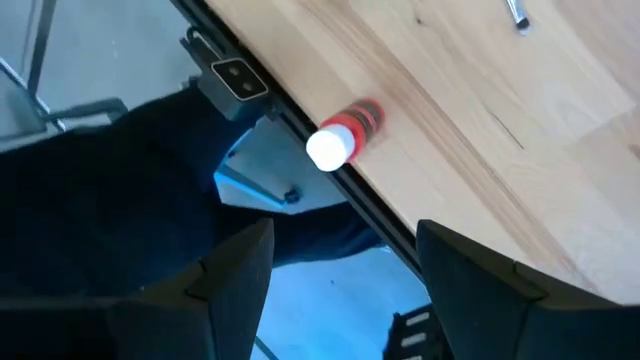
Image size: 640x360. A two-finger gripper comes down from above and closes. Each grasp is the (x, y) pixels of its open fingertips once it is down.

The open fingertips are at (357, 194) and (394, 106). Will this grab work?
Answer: No

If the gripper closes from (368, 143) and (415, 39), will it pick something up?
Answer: No

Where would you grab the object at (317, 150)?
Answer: [[319, 105], [368, 166]]

